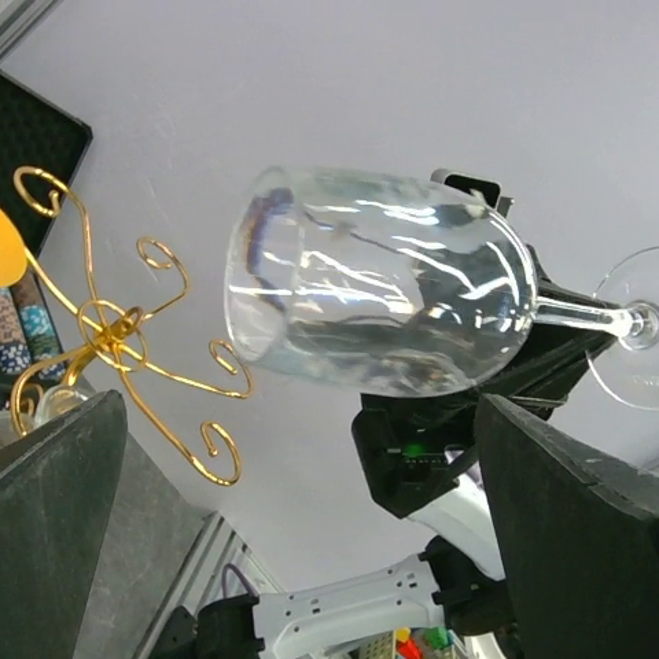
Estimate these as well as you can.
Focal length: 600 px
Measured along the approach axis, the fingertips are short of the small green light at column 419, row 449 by 12.8 cm.
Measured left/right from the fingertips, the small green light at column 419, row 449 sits 8.3 cm right.
